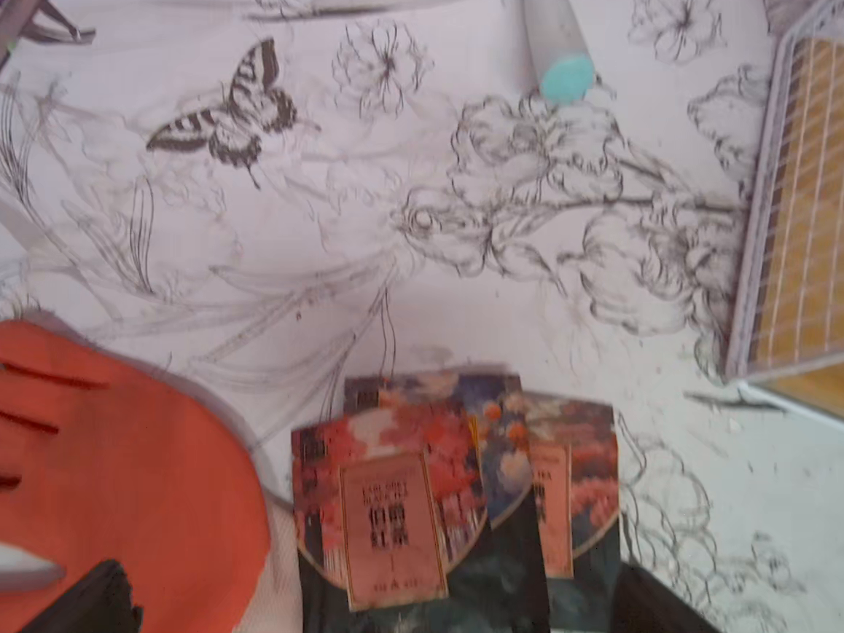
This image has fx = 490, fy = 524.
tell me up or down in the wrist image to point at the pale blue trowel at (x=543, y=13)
up
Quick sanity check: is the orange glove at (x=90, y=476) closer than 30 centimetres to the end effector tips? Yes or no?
yes
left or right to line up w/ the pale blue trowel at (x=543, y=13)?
right
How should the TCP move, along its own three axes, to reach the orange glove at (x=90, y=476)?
left by 11.6 centimetres, down by 5.9 centimetres and forward by 8.9 centimetres
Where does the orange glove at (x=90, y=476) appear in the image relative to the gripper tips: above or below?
above
